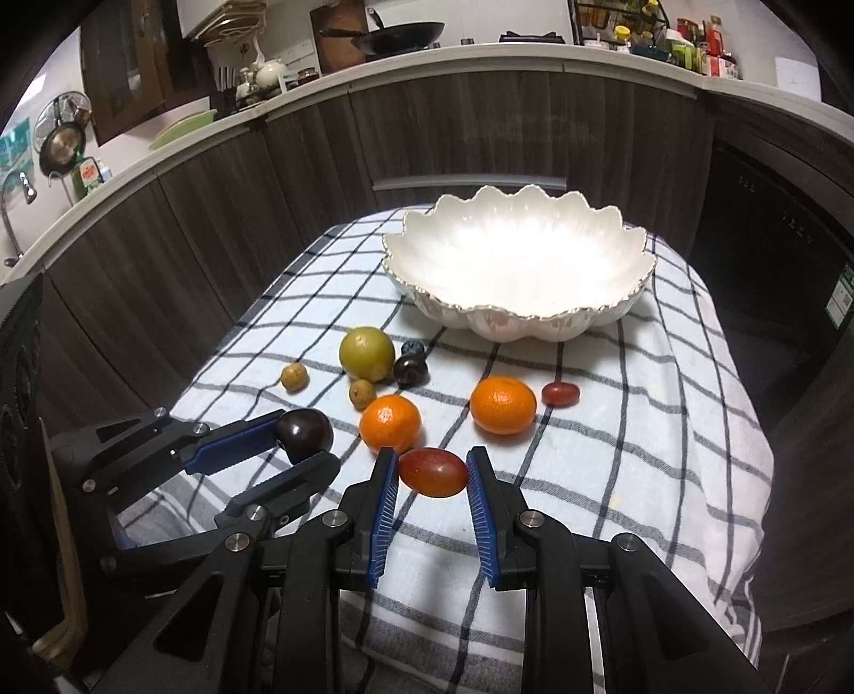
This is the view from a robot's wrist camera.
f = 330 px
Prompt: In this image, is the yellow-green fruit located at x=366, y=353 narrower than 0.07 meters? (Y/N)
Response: Y.

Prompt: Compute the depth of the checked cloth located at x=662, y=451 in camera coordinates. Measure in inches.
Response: It's roughly 7.5 inches from the lens.

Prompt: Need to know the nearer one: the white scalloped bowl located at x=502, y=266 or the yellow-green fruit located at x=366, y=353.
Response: The yellow-green fruit, by the look of it.

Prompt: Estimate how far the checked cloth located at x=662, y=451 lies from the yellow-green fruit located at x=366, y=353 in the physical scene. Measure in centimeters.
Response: I'd say 24.1 centimeters.

